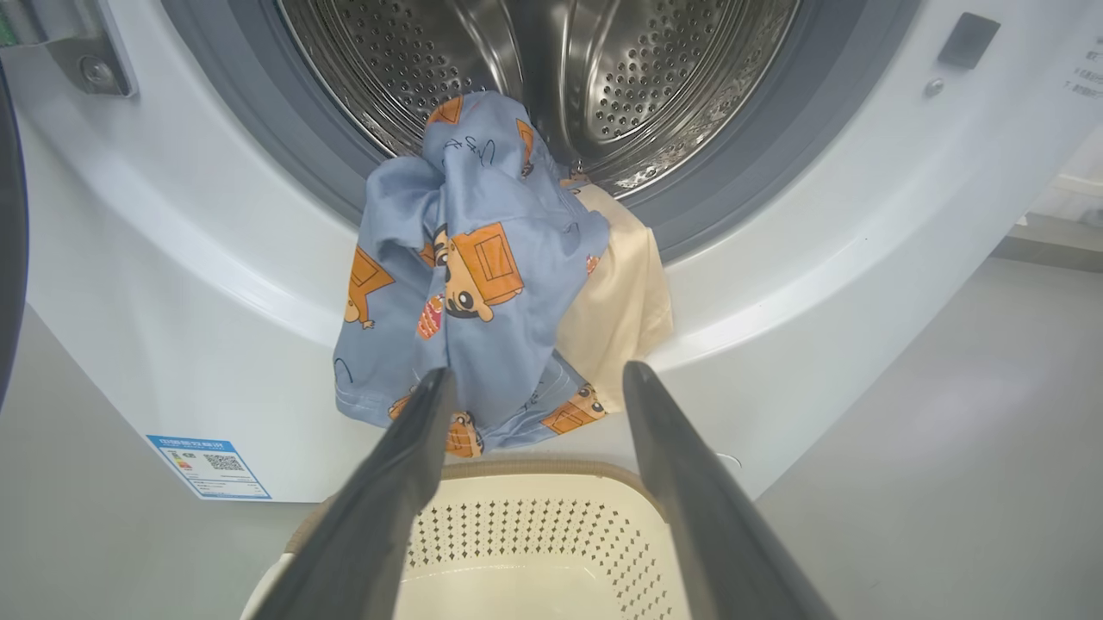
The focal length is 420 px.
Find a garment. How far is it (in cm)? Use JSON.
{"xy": [480, 242], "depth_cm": 18.9}
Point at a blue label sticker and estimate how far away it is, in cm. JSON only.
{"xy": [204, 459], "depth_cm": 33.6}
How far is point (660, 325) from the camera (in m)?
0.274
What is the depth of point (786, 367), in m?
0.291
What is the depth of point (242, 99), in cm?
17.6
